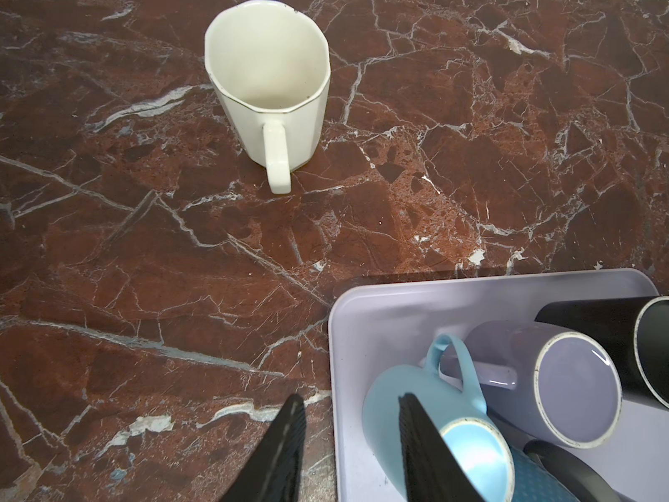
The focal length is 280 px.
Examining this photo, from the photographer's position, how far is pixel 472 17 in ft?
1.22

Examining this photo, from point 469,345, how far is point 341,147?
9.22 inches

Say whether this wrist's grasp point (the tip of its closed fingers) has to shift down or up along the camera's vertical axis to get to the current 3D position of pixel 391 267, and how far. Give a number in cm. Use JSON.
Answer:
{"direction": "up", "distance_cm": 3.5}

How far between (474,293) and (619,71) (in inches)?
15.95

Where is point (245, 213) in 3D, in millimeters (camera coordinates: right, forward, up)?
(-87, 285, 35)

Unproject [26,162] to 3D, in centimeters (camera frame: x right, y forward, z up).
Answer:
(-27.9, 27.4, 7.5)

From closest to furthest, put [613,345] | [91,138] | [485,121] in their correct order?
[613,345]
[91,138]
[485,121]

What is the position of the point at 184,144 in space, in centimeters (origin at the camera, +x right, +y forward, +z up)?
(-15.0, 29.3, 10.0)

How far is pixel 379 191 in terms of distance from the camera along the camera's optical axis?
305 millimetres

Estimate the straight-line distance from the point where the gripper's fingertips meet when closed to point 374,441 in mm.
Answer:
158

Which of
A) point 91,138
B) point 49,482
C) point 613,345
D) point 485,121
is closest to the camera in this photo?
point 613,345

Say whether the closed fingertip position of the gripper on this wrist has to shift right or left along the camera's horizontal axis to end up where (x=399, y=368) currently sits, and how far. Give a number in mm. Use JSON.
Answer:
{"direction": "right", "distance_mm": 53}

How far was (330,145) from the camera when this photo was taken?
1.016ft

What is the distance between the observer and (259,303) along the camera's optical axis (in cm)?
26.8

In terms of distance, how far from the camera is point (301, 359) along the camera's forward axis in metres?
0.26

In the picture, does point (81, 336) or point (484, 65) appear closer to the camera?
point (81, 336)

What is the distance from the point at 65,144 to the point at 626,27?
750 millimetres

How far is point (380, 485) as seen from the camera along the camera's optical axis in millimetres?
243

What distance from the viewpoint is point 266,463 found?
0.07 m

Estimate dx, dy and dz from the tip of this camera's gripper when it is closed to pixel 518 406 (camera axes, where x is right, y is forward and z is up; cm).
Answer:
(13.0, 10.5, -5.6)

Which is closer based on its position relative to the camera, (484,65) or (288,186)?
(288,186)

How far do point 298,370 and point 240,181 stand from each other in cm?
18.1

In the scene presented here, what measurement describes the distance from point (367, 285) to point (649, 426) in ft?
1.09

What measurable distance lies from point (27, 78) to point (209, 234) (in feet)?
0.74

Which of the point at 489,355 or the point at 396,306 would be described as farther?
the point at 396,306

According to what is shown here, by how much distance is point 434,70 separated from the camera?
1.138 ft

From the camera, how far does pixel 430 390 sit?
0.19m
